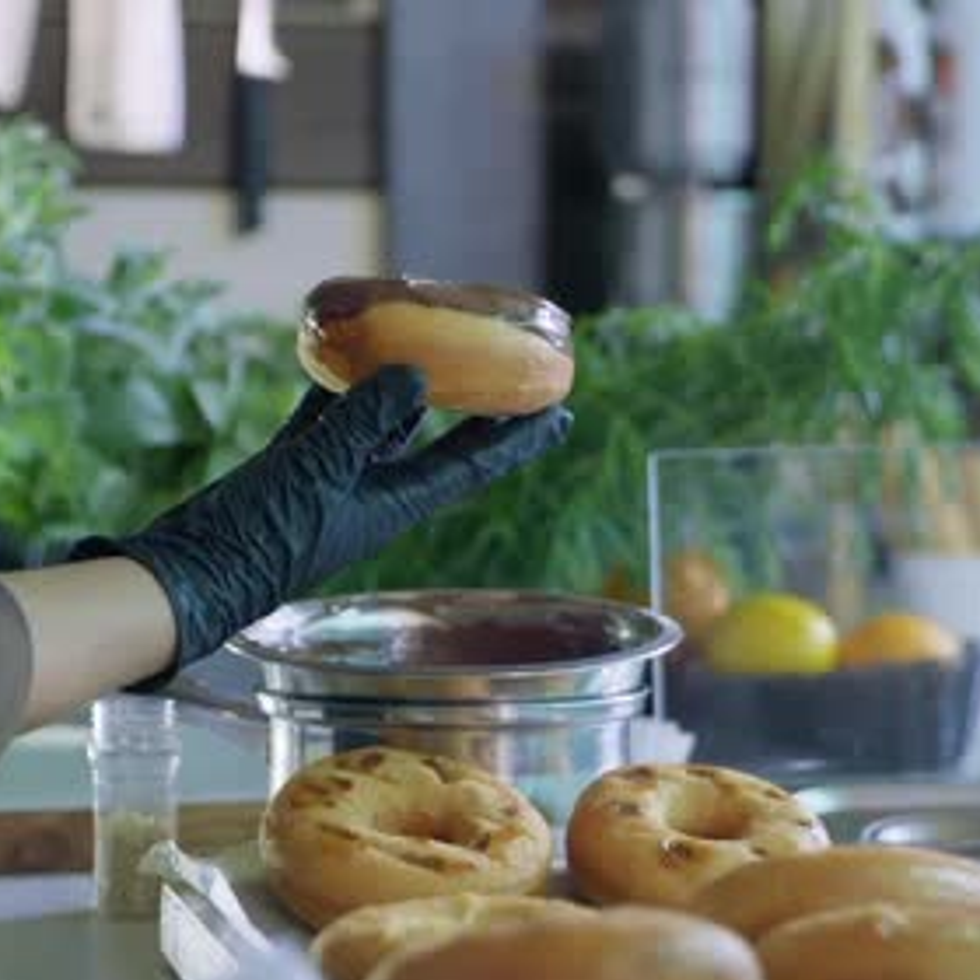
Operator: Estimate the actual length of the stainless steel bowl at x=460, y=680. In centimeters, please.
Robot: Roughly 14.1 centimeters at its longest.
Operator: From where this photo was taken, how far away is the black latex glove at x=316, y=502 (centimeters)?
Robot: It's roughly 150.3 centimeters from the lens.
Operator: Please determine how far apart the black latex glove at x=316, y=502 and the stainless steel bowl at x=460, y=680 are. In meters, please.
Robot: My estimate is 0.110 meters.
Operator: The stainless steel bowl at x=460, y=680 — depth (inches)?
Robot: I'd say 62.4 inches.
